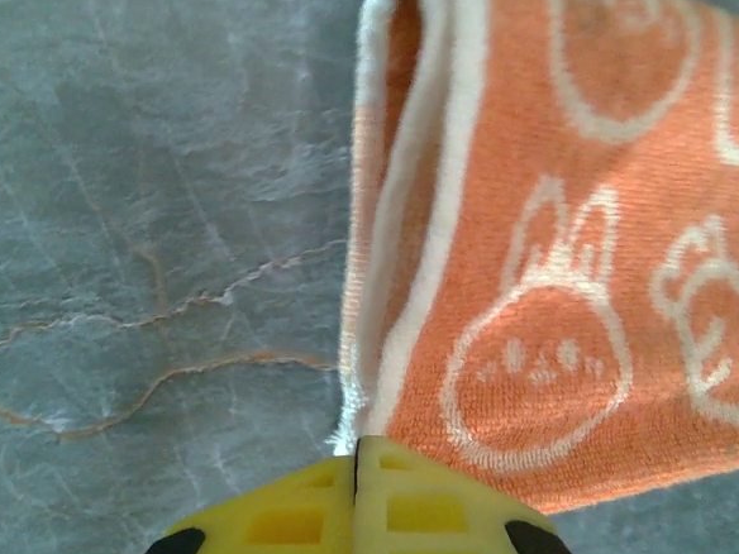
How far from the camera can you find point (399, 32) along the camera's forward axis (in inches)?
4.08

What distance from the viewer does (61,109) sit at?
81 millimetres

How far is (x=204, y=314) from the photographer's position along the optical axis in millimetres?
100

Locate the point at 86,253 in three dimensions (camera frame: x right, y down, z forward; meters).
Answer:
(-0.051, -0.004, 0.088)

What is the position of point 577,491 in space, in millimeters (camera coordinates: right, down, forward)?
(56, 58, 135)

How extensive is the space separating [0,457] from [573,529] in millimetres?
177

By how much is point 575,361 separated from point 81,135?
0.125m

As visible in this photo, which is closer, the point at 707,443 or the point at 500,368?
the point at 500,368

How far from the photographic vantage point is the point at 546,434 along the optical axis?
0.132 metres

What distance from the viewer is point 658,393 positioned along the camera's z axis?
0.480 ft

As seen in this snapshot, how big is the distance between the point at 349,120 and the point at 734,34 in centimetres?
11.1

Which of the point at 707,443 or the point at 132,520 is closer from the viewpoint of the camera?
the point at 132,520

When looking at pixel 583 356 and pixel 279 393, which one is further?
pixel 583 356

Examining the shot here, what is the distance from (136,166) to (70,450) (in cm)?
5.7

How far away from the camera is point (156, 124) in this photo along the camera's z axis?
0.088 meters

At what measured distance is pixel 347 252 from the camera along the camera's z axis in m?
0.112

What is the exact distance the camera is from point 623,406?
0.465 feet

